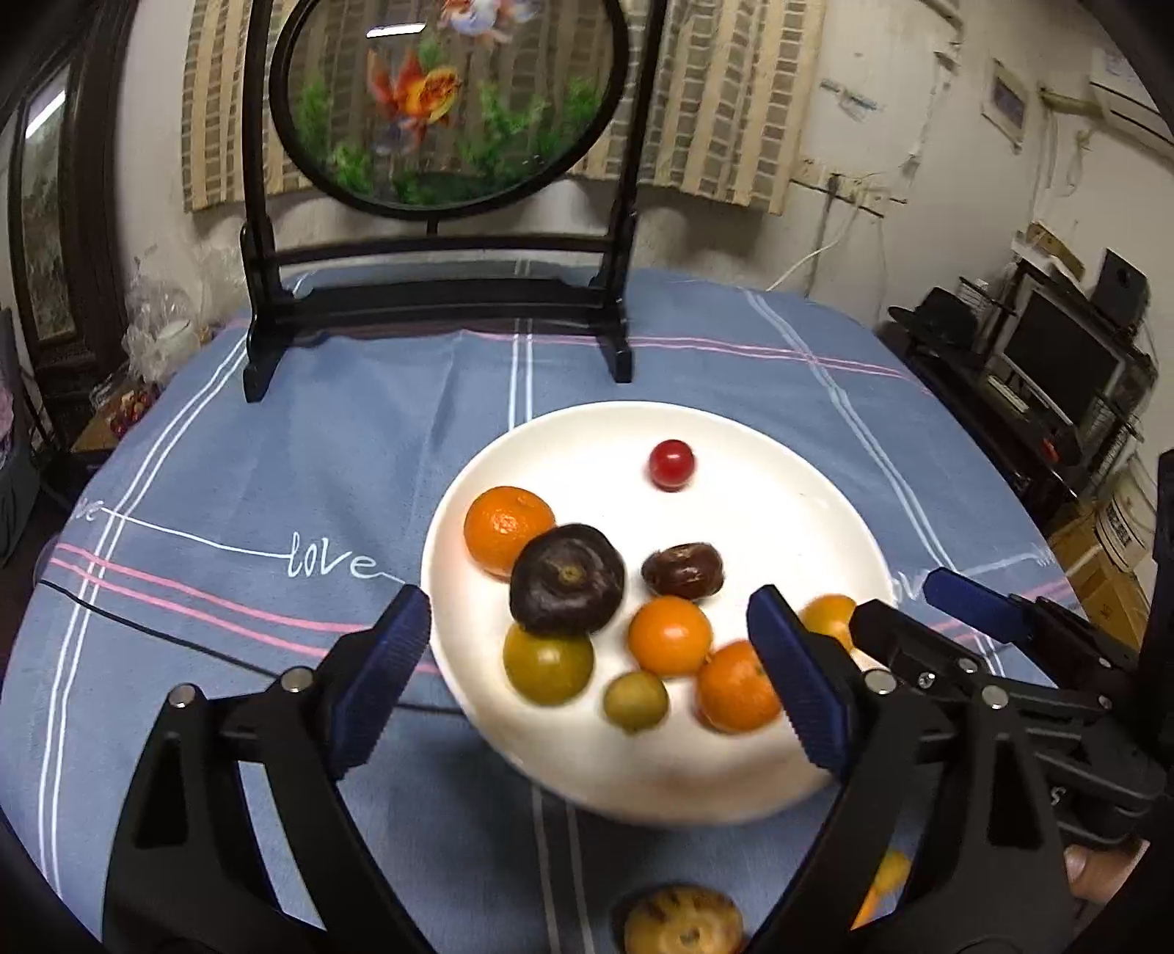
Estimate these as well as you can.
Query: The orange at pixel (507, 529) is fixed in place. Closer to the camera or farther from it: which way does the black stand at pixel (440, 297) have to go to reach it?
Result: closer
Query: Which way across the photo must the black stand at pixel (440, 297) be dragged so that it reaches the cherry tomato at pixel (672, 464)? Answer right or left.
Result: right
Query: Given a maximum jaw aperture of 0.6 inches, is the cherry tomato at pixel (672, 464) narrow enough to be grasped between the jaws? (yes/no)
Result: no
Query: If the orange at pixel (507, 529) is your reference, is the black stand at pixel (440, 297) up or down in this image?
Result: up
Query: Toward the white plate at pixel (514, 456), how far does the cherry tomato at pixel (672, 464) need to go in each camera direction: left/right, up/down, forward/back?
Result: 3.7 inches left, then 0.2 inches up, then 0.4 inches back
